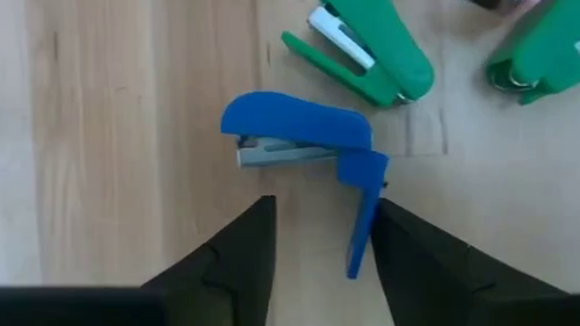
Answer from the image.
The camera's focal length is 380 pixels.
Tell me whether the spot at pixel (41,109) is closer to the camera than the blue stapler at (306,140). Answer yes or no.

no

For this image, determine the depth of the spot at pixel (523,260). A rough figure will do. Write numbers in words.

eleven centimetres

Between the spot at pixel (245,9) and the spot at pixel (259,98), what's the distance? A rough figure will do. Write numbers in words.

four centimetres

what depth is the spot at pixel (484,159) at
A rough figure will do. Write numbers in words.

eleven centimetres

